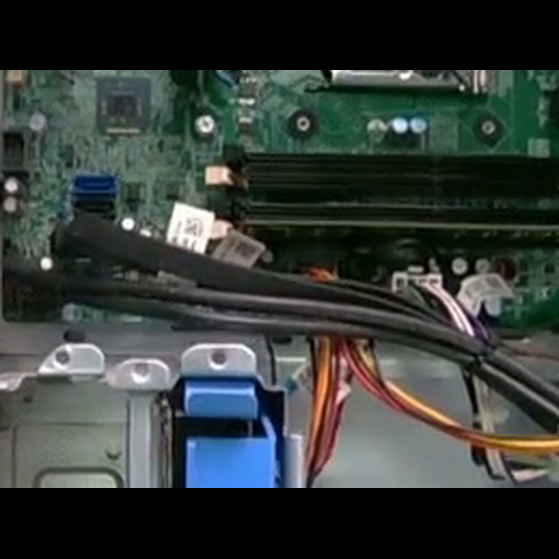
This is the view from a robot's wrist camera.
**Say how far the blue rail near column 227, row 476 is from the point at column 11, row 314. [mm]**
165 millimeters

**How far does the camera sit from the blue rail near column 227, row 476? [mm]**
195 millimeters

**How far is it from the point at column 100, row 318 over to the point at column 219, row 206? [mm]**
65 millimeters

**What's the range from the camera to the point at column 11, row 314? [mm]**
327 millimeters

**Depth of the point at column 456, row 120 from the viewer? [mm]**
360 millimeters

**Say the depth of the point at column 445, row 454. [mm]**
363 millimeters

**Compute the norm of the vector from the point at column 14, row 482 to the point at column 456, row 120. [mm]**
231 millimeters

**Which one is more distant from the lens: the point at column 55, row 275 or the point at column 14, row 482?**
the point at column 14, row 482

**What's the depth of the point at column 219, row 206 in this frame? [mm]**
339 millimeters

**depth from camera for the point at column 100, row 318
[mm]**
338 millimeters

